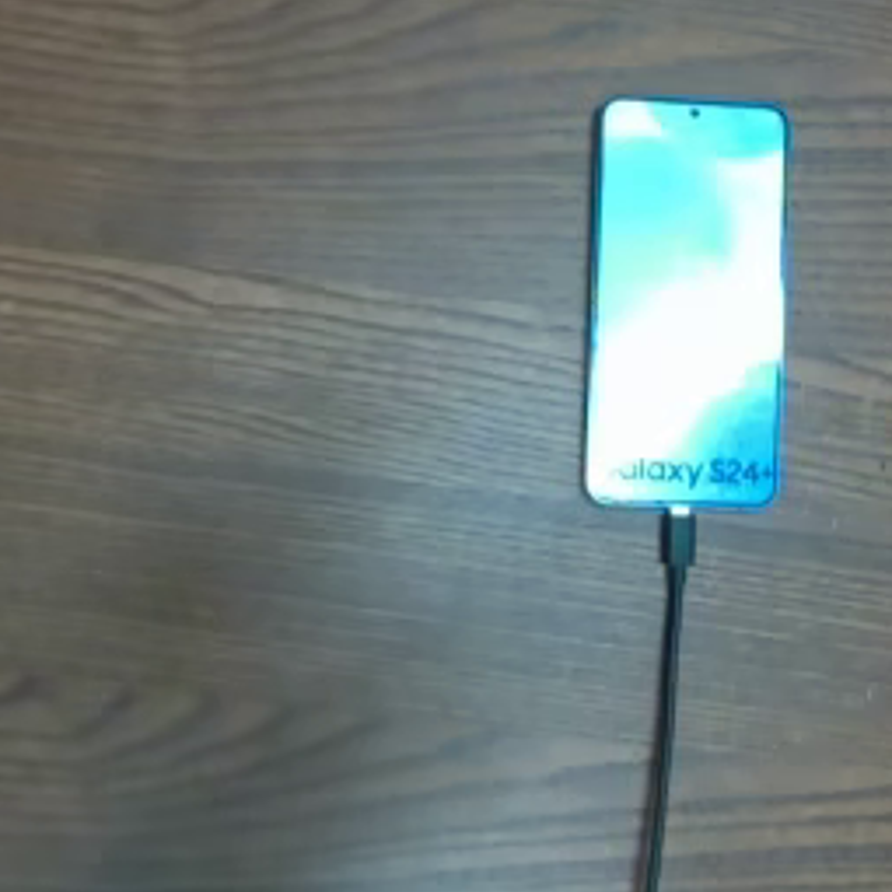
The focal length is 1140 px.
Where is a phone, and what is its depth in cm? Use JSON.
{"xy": [690, 155], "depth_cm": 44.0}
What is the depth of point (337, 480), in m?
0.44
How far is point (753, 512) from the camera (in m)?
0.45
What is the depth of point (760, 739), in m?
0.45
